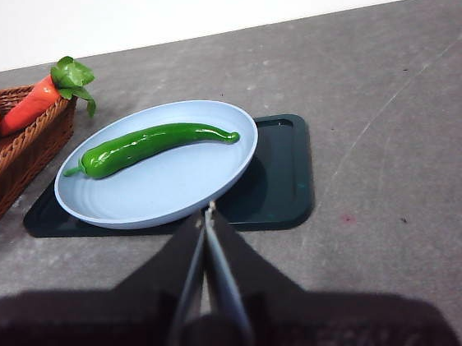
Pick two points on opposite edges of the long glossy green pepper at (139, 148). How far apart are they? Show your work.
Real size: about 14.7 cm
Edges: (77, 165), (218, 128)
Apparent size = sqrt((218 - 77)^2 + (165 - 128)^2) = 146 px
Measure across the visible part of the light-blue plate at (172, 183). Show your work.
Real size: about 18.9 cm
Edges: (59, 202), (257, 128)
Apparent size = sqrt((257 - 59)^2 + (202 - 128)^2) = 211 px
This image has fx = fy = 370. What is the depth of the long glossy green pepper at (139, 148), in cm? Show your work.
Distance = focal length * real size / apparent size = 370 * 14.7 / 146 = 37.3 cm
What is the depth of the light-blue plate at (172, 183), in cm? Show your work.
Distance = focal length * real size / apparent size = 370 * 18.9 / 211 = 33.1 cm
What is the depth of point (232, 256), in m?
0.094
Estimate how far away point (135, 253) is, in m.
0.296
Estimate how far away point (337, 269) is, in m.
0.243
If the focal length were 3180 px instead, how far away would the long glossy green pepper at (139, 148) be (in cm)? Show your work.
Distance = focal length * real size / apparent size = 3180 * 14.7 / 146 = 320.2 cm
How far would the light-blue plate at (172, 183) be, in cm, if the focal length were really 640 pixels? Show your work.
Distance = focal length * real size / apparent size = 640 * 18.9 / 211 = 57.3 cm
